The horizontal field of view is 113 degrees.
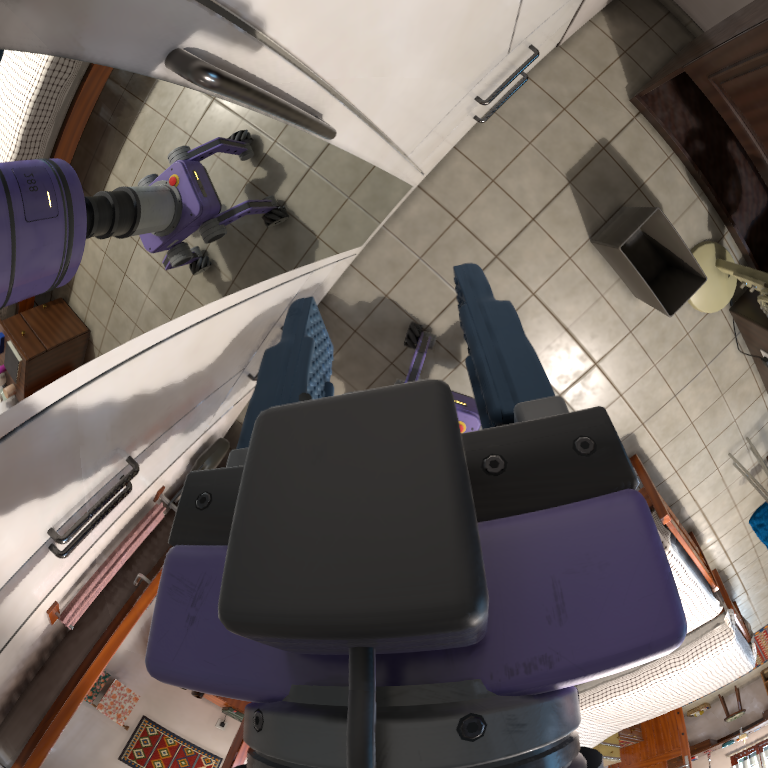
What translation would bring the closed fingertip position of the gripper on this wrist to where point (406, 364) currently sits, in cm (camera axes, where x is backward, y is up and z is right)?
(-143.2, 4.9, 8.9)

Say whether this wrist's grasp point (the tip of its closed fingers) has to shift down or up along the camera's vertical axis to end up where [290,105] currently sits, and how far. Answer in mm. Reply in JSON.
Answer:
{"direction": "up", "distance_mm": 187}

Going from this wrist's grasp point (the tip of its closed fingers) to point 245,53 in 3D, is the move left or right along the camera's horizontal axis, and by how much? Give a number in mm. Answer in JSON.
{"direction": "left", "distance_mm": 99}

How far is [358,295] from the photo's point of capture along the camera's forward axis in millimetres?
1506

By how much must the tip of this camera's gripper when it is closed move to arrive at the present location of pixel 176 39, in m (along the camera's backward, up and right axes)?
(0.018, 0.165, -0.120)

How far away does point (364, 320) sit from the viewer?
5.067ft

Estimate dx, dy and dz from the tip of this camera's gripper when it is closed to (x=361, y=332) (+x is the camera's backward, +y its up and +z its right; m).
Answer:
(-1.413, 0.178, -0.093)

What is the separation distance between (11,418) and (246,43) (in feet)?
1.176

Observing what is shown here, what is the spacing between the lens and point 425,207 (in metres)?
1.314

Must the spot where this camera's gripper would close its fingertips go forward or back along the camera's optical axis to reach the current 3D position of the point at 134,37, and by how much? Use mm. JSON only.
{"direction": "back", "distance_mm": 42}

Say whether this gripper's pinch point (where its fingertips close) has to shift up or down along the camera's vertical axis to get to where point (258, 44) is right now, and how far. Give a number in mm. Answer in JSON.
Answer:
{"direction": "up", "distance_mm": 210}

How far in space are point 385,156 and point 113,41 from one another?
0.649 meters

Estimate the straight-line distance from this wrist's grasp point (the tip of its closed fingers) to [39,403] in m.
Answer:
0.352

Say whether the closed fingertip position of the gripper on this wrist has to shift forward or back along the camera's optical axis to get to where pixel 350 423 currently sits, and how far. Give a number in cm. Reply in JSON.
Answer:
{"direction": "back", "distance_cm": 10.2}

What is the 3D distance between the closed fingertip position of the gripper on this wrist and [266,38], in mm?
263

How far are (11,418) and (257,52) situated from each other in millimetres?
363

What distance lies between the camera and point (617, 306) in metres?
1.304

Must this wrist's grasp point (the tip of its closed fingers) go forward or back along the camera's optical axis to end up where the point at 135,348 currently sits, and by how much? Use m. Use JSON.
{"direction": "forward", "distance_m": 0.247}

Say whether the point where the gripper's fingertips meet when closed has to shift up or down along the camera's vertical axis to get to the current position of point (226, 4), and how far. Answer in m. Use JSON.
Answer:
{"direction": "up", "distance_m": 0.194}

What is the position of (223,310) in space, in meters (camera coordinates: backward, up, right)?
(-0.611, 0.123, -0.270)
